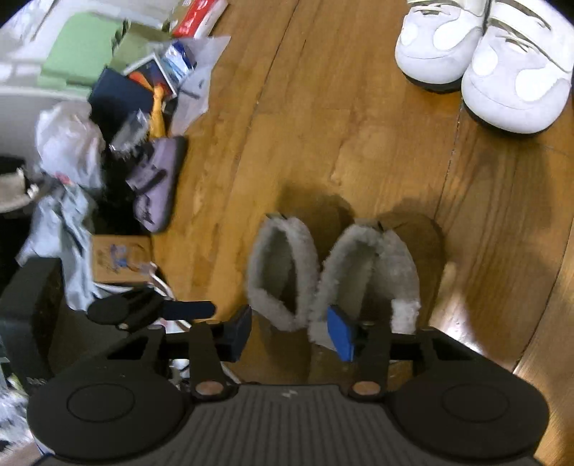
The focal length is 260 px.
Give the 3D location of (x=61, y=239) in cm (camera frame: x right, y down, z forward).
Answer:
(-75.7, -2.4, 65.3)

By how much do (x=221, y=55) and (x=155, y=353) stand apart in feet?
2.10

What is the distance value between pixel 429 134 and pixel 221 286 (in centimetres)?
36.5

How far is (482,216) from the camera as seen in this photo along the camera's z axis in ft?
0.62

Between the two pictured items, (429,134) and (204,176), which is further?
(204,176)

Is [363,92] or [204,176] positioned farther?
[204,176]

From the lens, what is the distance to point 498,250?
0.18 metres

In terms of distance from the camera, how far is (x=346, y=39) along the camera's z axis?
0.28 metres

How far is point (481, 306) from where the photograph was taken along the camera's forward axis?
7.35 inches

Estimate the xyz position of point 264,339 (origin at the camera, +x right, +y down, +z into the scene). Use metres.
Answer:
(-0.035, 0.127, 0.355)

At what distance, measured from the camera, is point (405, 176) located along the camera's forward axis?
0.24 m

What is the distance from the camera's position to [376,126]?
0.848 feet

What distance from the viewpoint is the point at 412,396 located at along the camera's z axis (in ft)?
0.17

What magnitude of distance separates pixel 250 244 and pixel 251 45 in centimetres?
39.2

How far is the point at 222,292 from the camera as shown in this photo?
0.43 meters

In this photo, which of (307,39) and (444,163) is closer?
(444,163)

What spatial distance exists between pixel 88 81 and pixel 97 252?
713 millimetres
